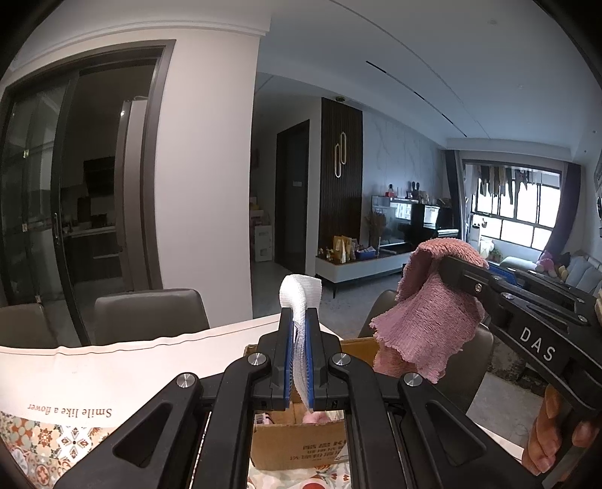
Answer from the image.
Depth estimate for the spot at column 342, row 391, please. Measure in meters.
About 0.07 metres
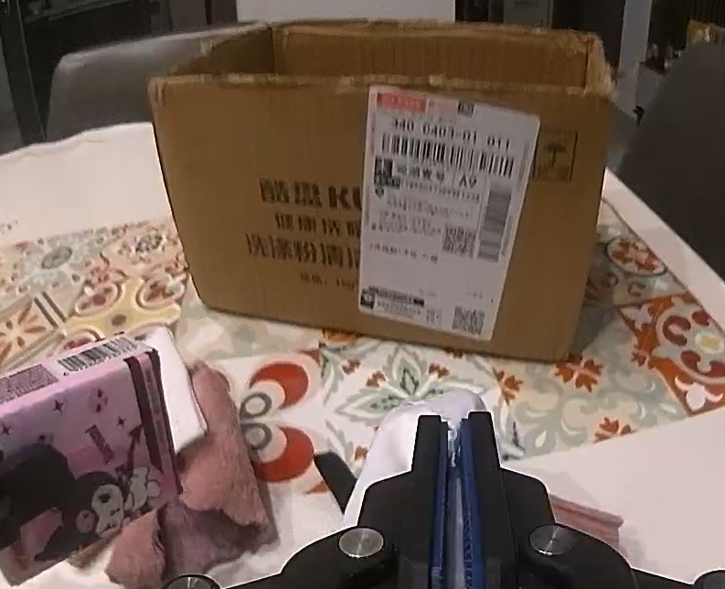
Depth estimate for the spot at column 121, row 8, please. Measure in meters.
About 2.93 metres
